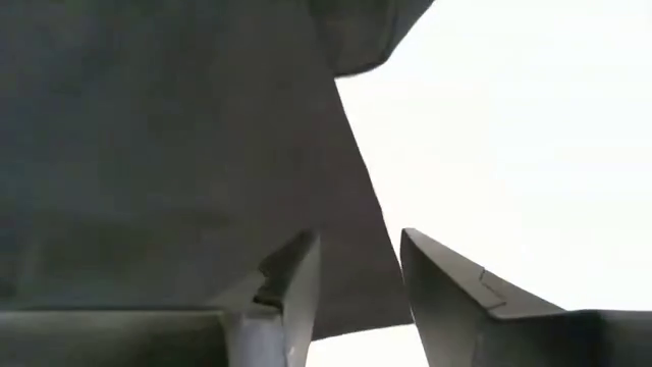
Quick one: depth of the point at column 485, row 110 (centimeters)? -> 13.9 centimeters or so.
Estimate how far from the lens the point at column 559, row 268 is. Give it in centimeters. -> Estimated at 15.5 centimeters.
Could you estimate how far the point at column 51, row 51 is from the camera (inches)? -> It's about 5.4 inches away.
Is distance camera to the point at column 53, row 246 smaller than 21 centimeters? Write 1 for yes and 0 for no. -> 1
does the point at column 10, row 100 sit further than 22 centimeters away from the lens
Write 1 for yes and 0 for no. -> 0
